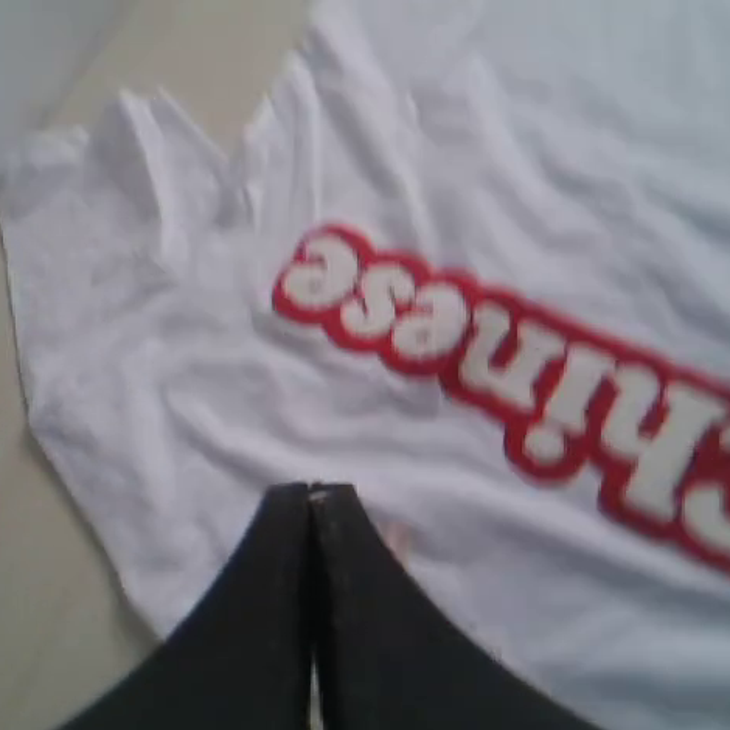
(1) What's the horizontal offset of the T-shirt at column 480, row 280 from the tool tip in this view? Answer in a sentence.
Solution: My estimate is 9.5 cm right.
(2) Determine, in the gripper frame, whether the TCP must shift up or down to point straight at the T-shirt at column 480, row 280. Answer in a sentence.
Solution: The gripper should go down.
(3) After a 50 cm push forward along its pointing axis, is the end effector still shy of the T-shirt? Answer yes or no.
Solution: no
